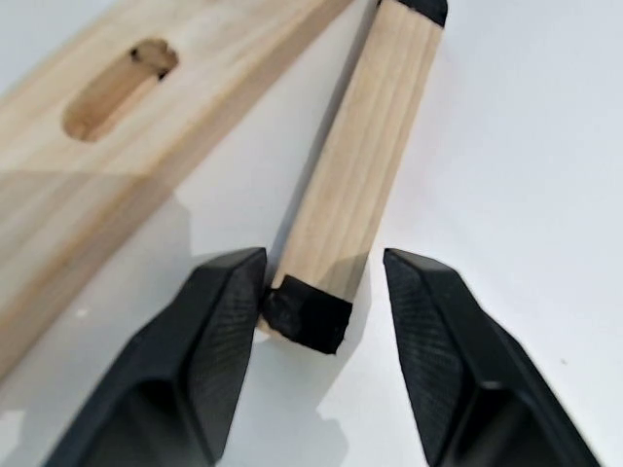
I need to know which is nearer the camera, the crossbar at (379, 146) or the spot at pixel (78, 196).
Should be the spot at pixel (78, 196).
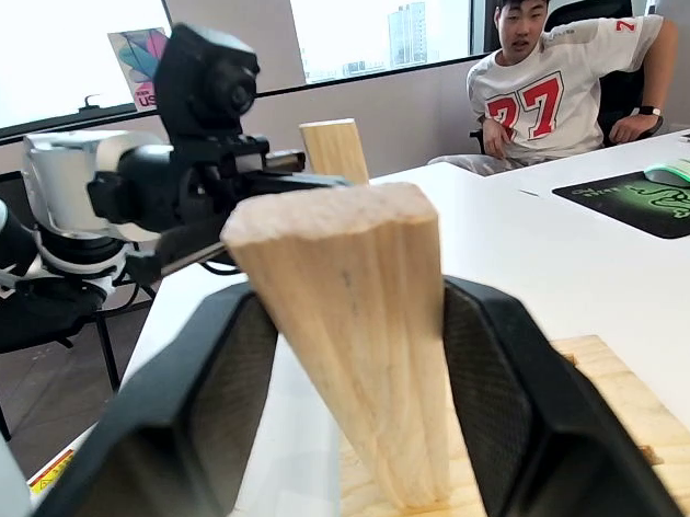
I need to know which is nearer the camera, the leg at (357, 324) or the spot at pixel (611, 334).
Should be the leg at (357, 324).
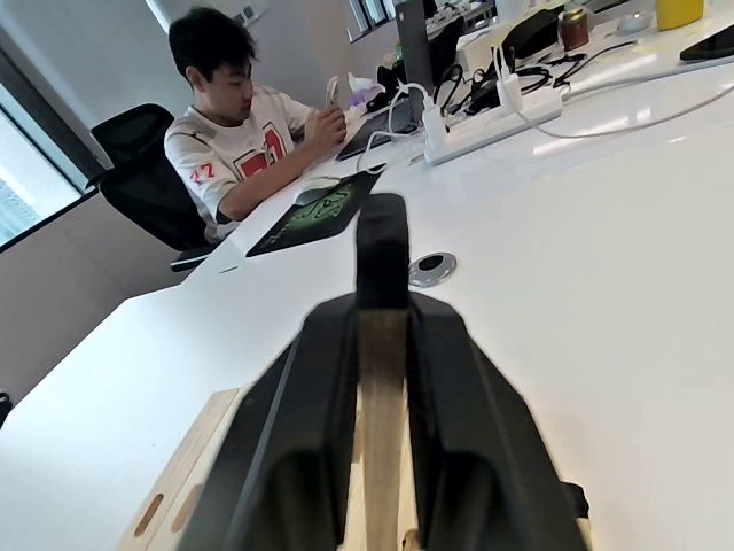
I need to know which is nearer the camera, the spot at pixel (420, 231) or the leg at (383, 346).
Should be the leg at (383, 346).
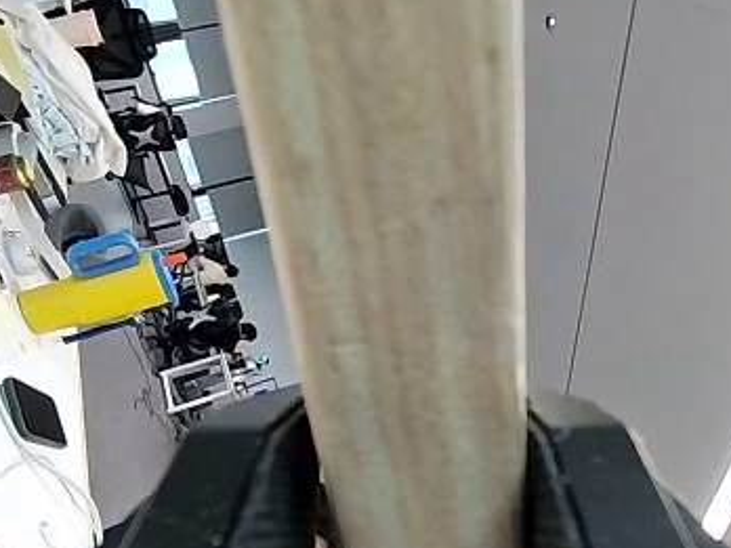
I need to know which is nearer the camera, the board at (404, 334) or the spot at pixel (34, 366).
Should be the board at (404, 334).
